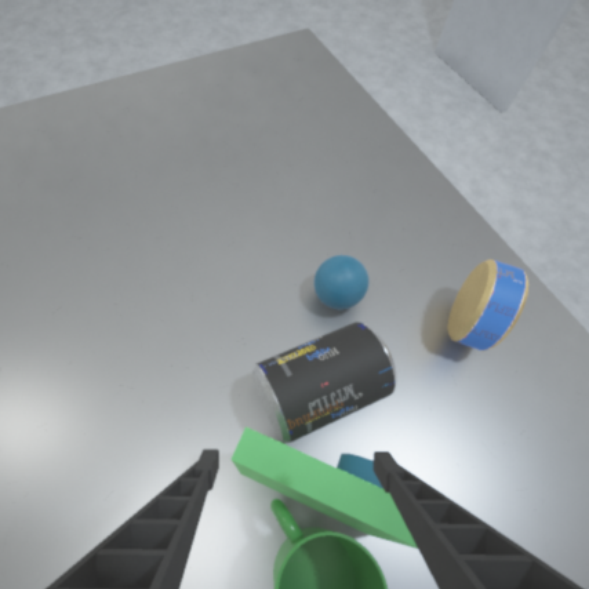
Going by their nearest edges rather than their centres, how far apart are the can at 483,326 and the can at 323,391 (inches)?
~3.3 inches
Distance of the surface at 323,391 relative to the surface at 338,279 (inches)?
~4.8 inches
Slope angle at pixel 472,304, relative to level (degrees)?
~90 deg
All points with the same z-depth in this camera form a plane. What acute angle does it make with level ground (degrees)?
~31 deg
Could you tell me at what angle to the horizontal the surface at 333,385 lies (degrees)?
~24 deg
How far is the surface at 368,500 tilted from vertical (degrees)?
~90 deg
